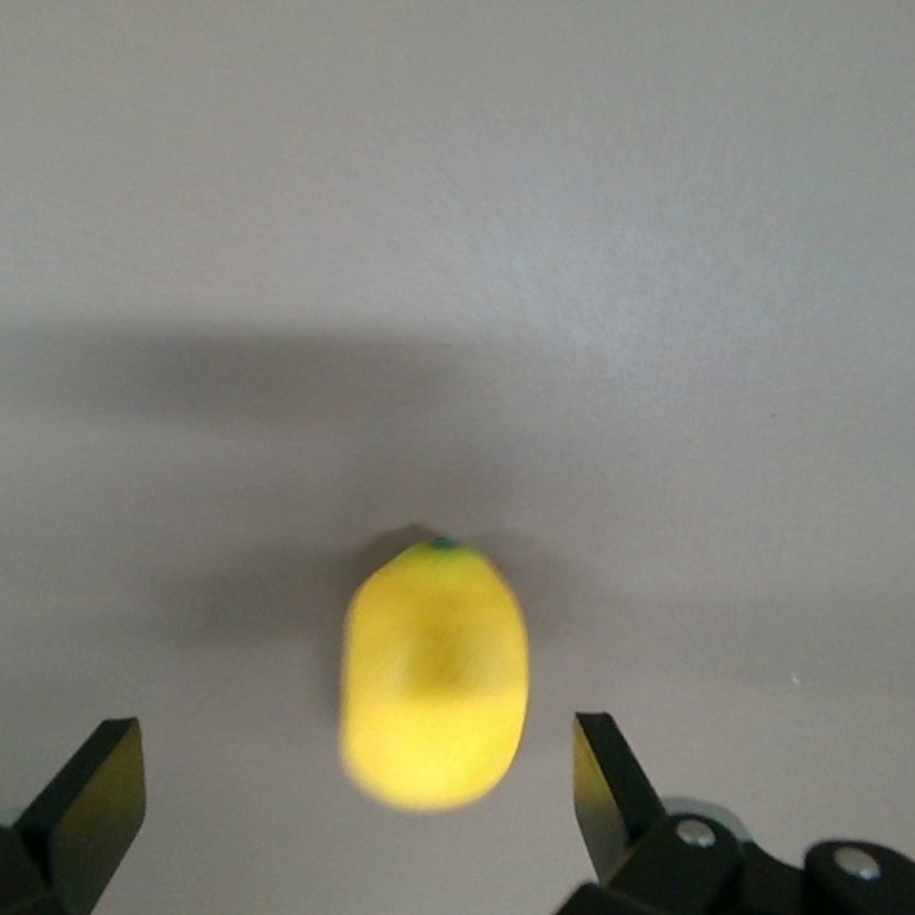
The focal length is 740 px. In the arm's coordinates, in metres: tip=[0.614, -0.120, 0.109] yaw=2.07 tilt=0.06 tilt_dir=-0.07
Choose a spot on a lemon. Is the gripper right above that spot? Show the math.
Lemon: at (437, 671)
Going straight down, the gripper lands at: (371, 649)
Gap right in the picture ≈ 0.019 m
Gap up in the picture ≈ -0.006 m
Picture right, in the arm's axes = (cos(yaw), sin(yaw)) = (cos(2.07), sin(2.07)) = (-0.479, 0.878)
Picture up, in the arm's axes = (-sin(yaw), cos(yaw)) = (-0.878, -0.479)
Move = gap right × picture right + gap up × picture up = 0.019 × (-0.479, 0.878) + (-0.006) × (-0.878, -0.479) = (-0.004, 0.020) m
New position = tip + move = (0.614, -0.120) + (-0.004, 0.020) = (0.610, -0.100) m
Distance to move = √((-0.004)² + 0.020²) = 0.02040 m
Lined up (within 0.02 m)? 0.02040 ≥ 0.02, so no
